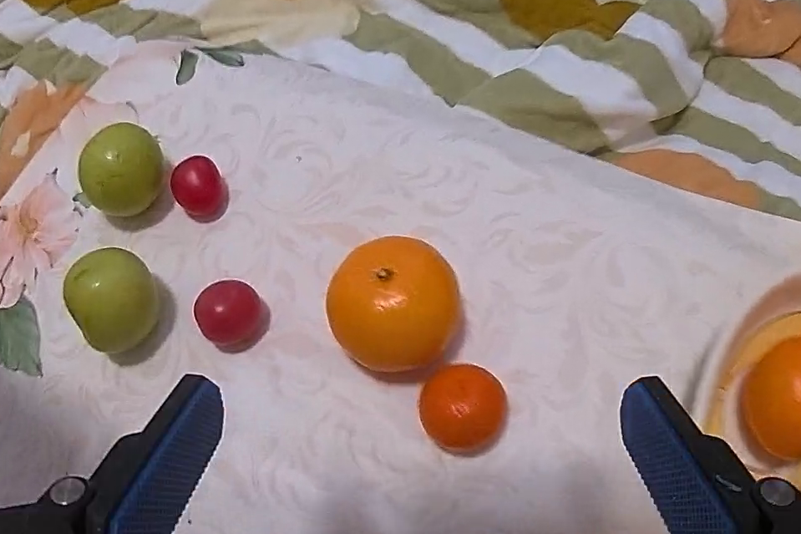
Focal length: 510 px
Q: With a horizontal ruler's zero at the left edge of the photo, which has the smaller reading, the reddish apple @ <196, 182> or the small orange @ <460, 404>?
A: the reddish apple
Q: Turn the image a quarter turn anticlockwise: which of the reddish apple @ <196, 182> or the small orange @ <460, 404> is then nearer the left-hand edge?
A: the reddish apple
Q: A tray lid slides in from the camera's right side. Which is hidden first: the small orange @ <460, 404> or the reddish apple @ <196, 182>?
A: the small orange
